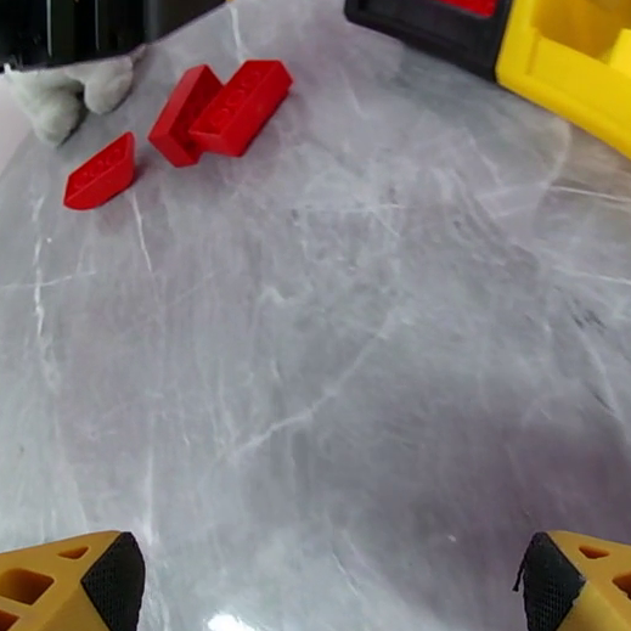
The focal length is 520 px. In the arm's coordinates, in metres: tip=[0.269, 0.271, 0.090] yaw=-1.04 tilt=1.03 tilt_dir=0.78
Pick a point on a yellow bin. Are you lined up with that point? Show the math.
Yellow bin: pixel (619, 102)
Where the gripper would land if it went straight down: (431, 563)
Gap right in the image ≈ 0.101 m
Gap up in the image ≈ 0.141 m
Image right, in the arm's axes = (cos(yaw), sin(yaw)) = (cos(-1.04), sin(-1.04)) = (0.506, -0.862)
Image up, in the arm's axes = (-sin(yaw), cos(yaw)) = (0.862, 0.506)
Move = gap right · image right + gap up · image up = 0.101 · (0.506, -0.862) + 0.141 · (0.862, 0.506) = (0.173, -0.016) m
Target = tip + move = (0.269, 0.271) + (0.173, -0.016) = (0.442, 0.255) m
Length of the move = √(0.173² + (-0.016)²) = 0.174 m
Lined up (within 0.02 m)? 0.174 ≥ 0.02, so no
